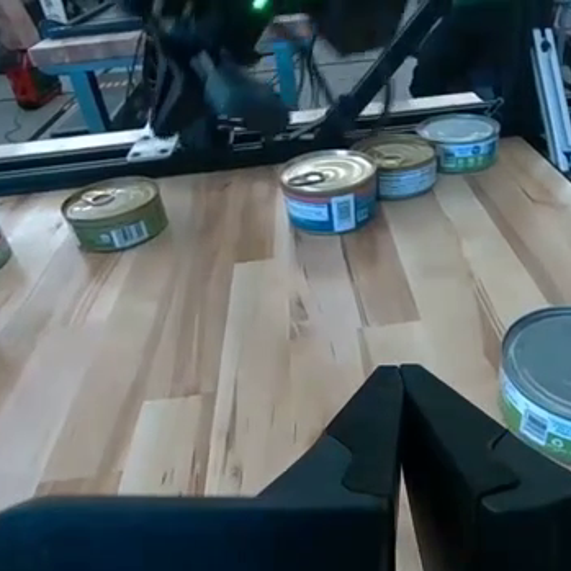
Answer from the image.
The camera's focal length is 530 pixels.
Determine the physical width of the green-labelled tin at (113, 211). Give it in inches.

3.0 inches

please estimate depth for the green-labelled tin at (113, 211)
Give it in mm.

451 millimetres

